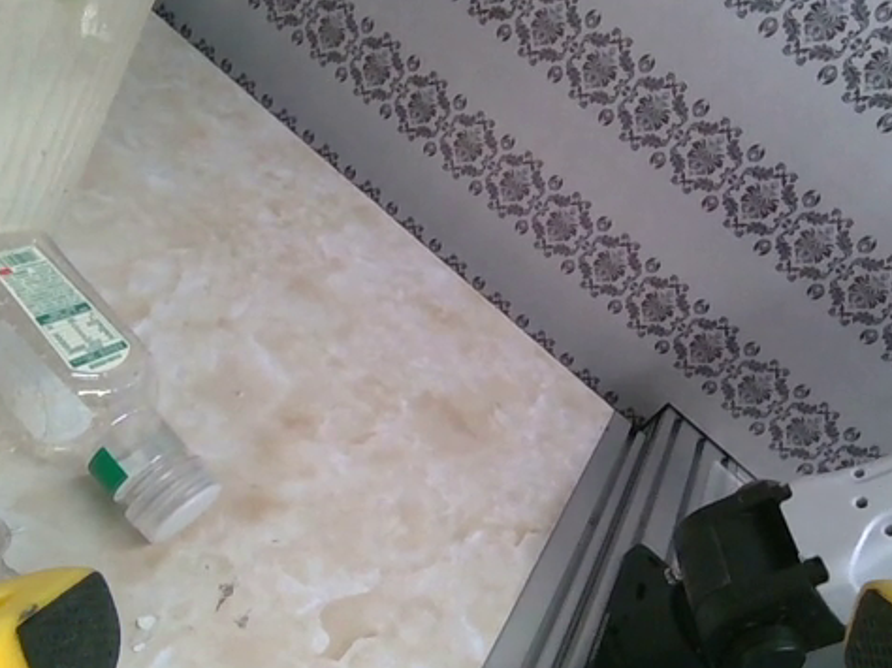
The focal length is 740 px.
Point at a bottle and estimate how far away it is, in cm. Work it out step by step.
Position in the image: (12, 315)
Edges: (16, 429), (129, 330)
Span in the image = sqrt((129 - 16)^2 + (429 - 330)^2) = 150 px
Real span: about 6.8 cm
Depth = focal length * real span / span in the image = 740 * 6.8 / 150 = 33.5 cm
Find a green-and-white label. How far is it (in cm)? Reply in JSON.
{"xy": [79, 334], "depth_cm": 33.5}
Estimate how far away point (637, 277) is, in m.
0.695
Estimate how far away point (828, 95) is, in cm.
57.9
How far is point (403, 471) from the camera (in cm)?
47.4
